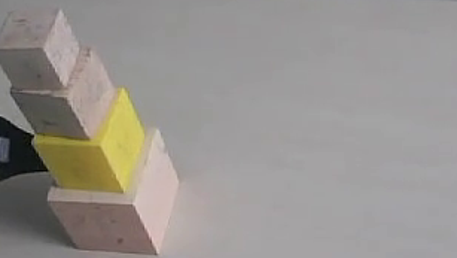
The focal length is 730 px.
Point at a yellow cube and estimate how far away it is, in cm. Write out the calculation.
Pixel: (101, 161)
Opposite edges: (53, 178), (142, 128)
Span in the image = √((142 − 53)² + (178 − 128)²) = 102 px
Actual span ≈ 8.0 cm
Distance = focal length × actual span ÷ span in the image = 730 × 8.0 ÷ 102 = 57.3 cm
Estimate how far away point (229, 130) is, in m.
0.707
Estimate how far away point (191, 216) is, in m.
0.658
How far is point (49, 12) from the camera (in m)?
0.472
